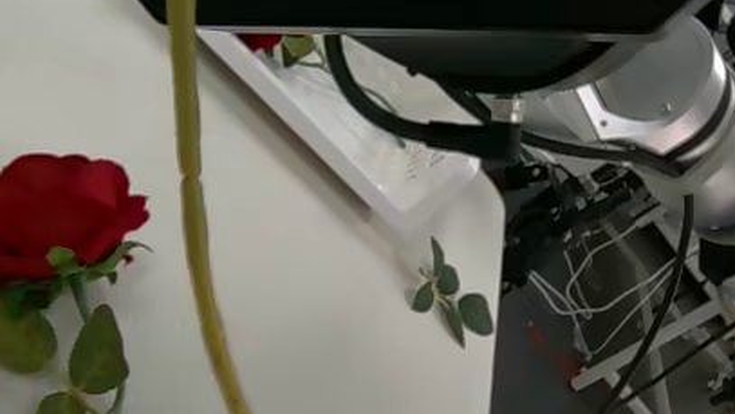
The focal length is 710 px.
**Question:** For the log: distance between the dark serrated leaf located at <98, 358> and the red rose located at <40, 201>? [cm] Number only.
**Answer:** 8.5

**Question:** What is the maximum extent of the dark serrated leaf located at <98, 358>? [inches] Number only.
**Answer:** 1.5

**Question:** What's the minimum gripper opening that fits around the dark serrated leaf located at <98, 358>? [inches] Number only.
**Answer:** 1.0

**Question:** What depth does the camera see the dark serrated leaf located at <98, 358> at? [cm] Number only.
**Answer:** 35.6

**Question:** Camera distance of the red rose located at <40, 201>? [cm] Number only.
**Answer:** 35.7

